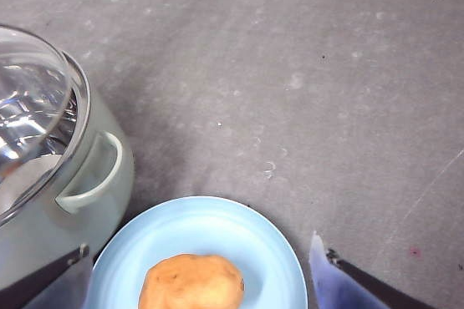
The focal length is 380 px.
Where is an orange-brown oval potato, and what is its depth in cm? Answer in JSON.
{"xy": [190, 290], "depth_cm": 30.0}
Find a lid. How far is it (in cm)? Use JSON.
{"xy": [0, 88], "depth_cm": 41.0}
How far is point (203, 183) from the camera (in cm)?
42.0
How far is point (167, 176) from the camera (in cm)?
43.3
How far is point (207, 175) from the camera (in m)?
0.424
